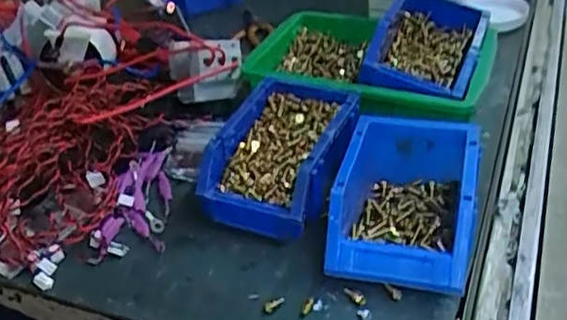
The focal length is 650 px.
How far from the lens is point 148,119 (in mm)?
650

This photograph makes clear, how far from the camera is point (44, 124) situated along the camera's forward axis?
23.34 inches

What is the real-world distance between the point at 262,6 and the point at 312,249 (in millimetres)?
451

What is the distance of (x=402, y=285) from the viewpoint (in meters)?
0.496

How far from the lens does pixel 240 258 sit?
0.551 metres

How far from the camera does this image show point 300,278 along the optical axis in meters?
0.524

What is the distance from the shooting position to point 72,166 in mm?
621

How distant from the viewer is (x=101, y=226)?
580 millimetres

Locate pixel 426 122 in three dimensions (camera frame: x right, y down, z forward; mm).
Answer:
(126, -33, 570)

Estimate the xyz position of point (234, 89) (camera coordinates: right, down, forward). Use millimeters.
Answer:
(-53, -76, 697)

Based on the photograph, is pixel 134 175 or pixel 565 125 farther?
pixel 565 125

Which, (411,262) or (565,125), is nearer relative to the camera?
(411,262)

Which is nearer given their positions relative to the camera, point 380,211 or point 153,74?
point 380,211

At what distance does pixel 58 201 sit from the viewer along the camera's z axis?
24.22 inches

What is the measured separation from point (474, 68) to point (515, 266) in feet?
0.722

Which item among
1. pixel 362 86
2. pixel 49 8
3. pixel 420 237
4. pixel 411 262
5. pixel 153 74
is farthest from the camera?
pixel 49 8

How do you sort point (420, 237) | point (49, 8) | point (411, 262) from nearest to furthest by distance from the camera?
1. point (411, 262)
2. point (420, 237)
3. point (49, 8)

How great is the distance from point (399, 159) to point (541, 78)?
41.4cm

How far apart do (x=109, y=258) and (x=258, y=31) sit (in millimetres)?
418

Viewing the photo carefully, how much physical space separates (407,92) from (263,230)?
0.201 metres

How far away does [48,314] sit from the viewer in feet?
1.743

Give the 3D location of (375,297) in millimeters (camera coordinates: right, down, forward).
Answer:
(72, 107, 501)

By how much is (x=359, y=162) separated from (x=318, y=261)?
0.393 feet
